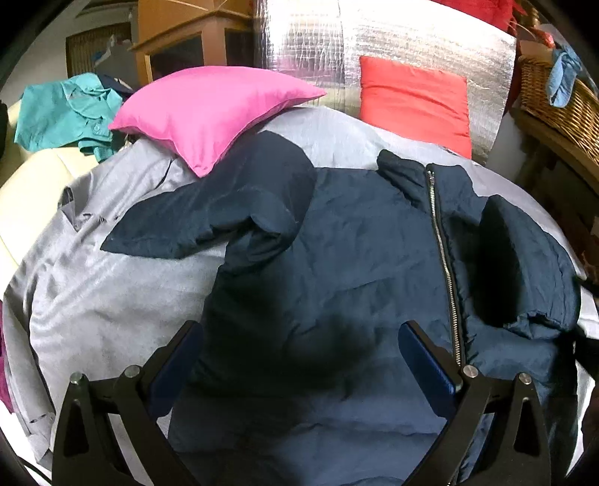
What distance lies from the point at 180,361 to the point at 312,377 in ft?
0.347

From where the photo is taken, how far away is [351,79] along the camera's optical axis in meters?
0.664

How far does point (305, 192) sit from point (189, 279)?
0.155 meters

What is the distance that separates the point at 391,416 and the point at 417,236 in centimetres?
20.6

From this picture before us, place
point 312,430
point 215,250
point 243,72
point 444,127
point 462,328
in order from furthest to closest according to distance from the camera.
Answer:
point 444,127
point 243,72
point 215,250
point 462,328
point 312,430

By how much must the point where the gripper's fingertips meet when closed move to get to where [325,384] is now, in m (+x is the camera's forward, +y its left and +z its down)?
(0.019, -0.019, 0.059)

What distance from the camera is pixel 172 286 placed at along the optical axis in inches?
8.78

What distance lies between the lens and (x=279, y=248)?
17.6 cm

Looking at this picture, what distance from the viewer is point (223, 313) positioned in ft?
0.624

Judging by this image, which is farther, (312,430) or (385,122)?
(385,122)

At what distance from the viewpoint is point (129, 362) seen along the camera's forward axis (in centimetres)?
15.9

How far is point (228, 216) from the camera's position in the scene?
166mm

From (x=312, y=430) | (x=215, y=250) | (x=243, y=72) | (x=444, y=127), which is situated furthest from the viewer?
(x=444, y=127)

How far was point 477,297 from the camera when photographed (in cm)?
18.8

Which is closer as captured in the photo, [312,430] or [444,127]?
[312,430]

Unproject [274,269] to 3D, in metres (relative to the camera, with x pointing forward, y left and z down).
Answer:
(0.222, 0.025, 0.013)

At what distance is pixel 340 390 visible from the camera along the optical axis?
145 mm

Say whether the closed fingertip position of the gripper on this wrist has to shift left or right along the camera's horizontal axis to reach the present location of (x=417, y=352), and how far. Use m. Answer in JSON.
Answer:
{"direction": "right", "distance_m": 0.052}

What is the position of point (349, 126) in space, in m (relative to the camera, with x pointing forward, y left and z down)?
(0.466, -0.117, -0.302)

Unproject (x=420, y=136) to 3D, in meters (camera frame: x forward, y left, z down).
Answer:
(0.551, -0.361, -0.359)

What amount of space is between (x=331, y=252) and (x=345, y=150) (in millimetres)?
302

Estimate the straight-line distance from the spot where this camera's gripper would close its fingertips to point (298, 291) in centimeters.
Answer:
8.2

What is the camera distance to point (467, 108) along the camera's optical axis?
51.7 cm

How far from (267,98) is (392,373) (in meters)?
0.470

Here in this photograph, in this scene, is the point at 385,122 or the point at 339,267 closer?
the point at 339,267

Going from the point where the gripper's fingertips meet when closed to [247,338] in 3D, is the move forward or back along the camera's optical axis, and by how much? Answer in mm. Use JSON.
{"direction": "forward", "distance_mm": 45}

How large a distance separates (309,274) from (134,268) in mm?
222
